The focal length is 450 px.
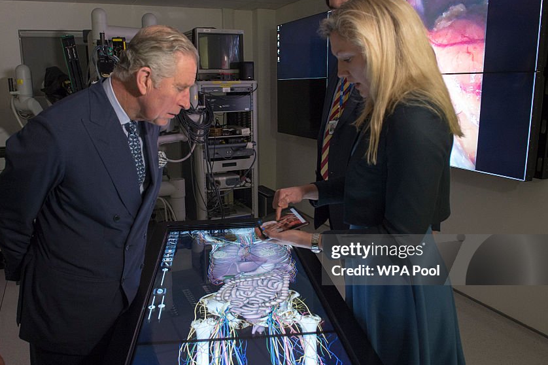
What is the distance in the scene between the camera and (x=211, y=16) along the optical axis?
5318 mm

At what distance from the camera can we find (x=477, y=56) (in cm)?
267

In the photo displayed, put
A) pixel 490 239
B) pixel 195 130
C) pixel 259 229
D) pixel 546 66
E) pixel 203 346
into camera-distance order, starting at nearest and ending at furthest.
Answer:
1. pixel 203 346
2. pixel 259 229
3. pixel 546 66
4. pixel 490 239
5. pixel 195 130

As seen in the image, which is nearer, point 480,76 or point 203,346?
point 203,346

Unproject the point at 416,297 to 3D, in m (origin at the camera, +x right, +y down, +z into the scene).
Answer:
(0.39, 0.32, 1.24)

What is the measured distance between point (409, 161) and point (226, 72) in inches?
132

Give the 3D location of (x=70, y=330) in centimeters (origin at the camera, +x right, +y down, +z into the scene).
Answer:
(-61, 44, 131)

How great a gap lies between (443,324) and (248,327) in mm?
579

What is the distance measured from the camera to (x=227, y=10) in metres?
5.35

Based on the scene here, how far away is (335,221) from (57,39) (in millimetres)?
4043

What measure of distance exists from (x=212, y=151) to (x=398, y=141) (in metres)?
3.24

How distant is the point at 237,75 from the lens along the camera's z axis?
428 centimetres

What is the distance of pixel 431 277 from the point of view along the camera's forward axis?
1.31 m

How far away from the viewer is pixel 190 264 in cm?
153

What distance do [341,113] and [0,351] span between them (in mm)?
2331

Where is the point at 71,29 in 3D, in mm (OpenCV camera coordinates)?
(-2150, -1621, 4658)

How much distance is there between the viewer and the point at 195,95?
384 centimetres

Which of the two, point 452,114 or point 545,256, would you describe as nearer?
point 452,114

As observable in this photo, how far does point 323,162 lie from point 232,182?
2055 mm

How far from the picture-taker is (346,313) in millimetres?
1192

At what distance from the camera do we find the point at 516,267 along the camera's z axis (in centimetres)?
267

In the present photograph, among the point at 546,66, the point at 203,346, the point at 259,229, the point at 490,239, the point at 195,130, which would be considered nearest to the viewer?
the point at 203,346

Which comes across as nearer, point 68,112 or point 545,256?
point 68,112
